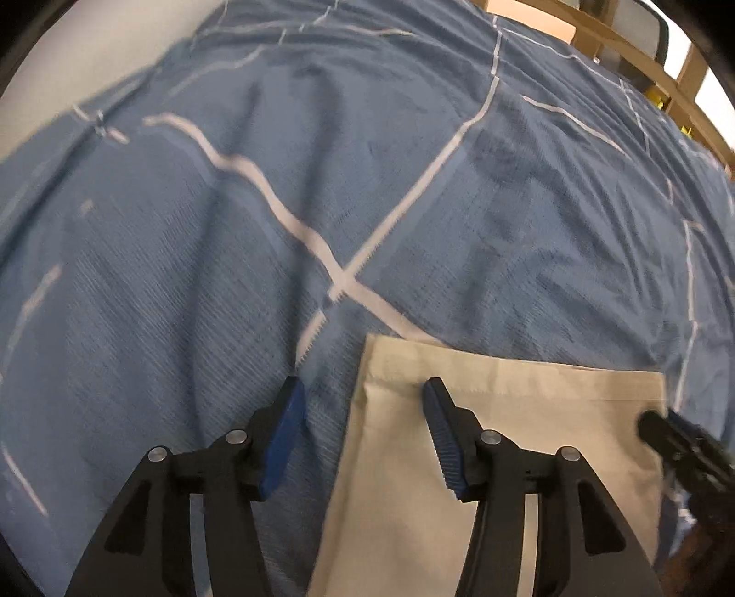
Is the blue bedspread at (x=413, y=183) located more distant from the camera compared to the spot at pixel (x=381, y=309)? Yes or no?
Yes
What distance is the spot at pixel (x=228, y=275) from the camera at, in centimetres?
11.9 cm
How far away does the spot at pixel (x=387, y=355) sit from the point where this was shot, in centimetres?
12.0 cm
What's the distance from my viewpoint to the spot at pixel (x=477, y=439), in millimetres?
76 mm
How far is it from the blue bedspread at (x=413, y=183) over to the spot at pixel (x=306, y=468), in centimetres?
16.6 cm
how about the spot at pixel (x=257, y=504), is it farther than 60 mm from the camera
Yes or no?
Yes
